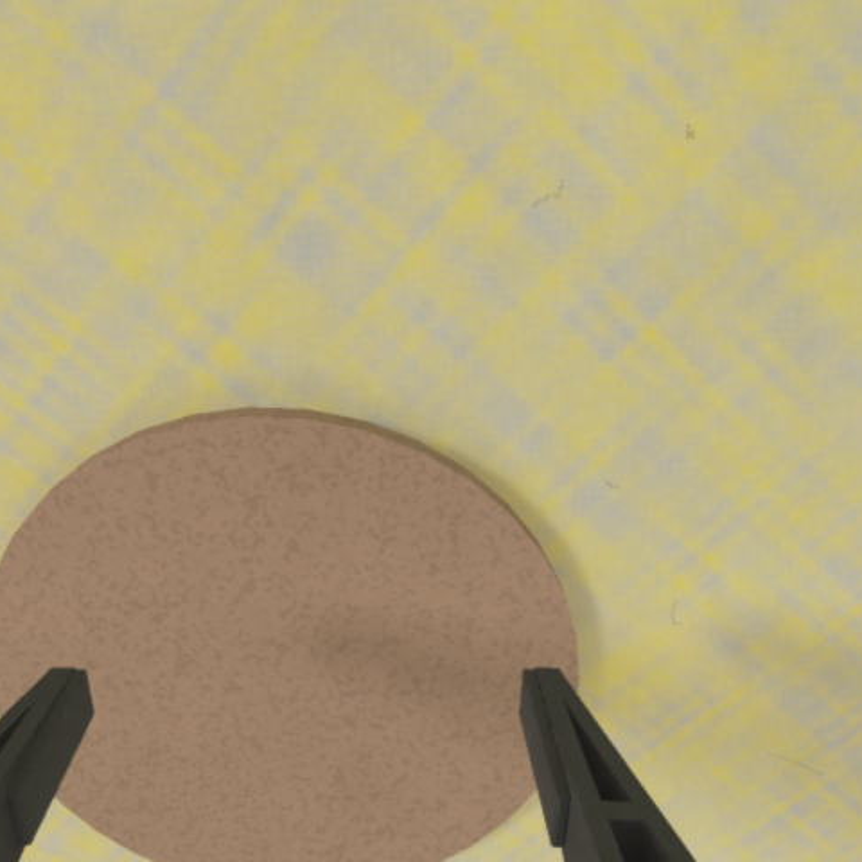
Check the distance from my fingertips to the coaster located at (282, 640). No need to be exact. 1 inch
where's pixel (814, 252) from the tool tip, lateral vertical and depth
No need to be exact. Right: 3 inches, up: 2 inches, forward: 1 inch
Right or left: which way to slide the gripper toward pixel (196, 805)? Left
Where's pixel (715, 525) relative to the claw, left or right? Right
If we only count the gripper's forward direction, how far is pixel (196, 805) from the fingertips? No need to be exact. 1 inch
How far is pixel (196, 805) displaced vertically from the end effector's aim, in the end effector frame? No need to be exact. Down: 2 inches
